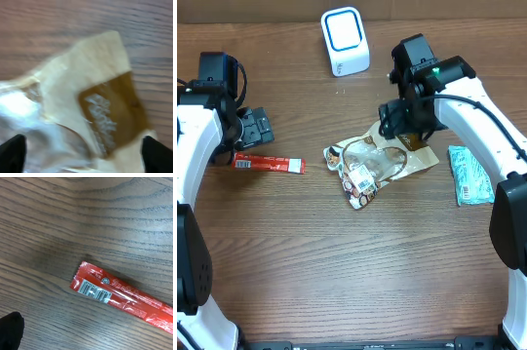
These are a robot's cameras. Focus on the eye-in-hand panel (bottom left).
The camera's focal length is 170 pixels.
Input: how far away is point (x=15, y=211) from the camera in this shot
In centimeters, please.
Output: 17.5 cm
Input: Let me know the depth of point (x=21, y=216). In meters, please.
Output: 0.175 m
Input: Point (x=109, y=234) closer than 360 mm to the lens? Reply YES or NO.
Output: YES
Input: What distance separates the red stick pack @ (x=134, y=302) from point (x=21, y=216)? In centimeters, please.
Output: 14.3 cm
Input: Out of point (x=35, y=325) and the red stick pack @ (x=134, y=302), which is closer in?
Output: the red stick pack @ (x=134, y=302)
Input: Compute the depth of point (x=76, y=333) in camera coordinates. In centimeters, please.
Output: 19.2 cm
